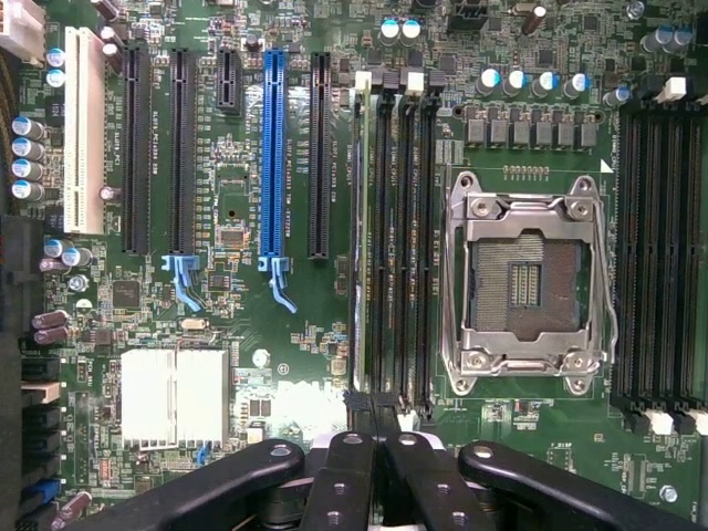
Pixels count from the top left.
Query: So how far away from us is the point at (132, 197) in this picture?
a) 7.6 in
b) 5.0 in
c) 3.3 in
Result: a
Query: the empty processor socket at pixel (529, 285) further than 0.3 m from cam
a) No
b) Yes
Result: a
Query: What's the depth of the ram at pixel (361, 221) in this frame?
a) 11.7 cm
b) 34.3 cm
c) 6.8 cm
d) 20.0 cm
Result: d
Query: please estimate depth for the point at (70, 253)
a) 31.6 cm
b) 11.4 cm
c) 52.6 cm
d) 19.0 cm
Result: d
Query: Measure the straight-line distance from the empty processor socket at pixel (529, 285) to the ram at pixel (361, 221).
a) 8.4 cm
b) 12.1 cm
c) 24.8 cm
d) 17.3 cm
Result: a
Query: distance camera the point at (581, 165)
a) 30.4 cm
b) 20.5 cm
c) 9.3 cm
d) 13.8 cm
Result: b
